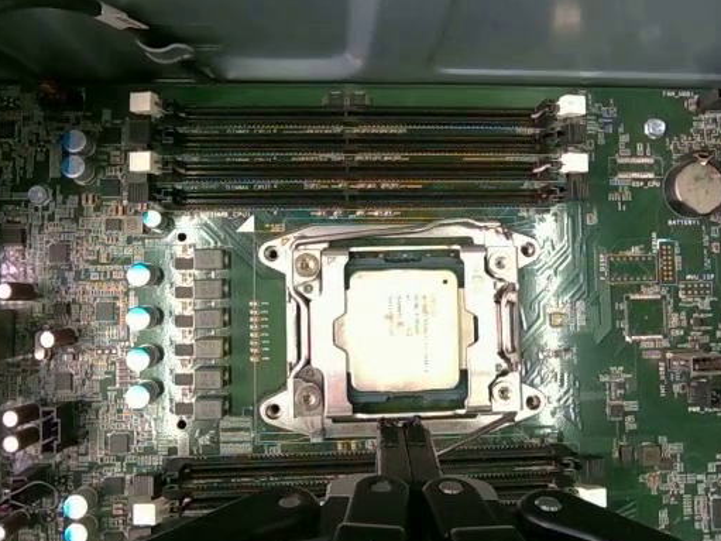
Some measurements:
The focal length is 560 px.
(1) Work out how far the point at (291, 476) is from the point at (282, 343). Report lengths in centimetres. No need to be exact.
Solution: 5 centimeters
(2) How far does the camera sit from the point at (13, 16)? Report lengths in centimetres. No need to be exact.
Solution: 16 centimeters
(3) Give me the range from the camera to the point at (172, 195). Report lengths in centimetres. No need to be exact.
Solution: 20 centimeters
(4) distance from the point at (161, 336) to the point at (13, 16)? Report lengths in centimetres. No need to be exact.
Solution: 11 centimeters
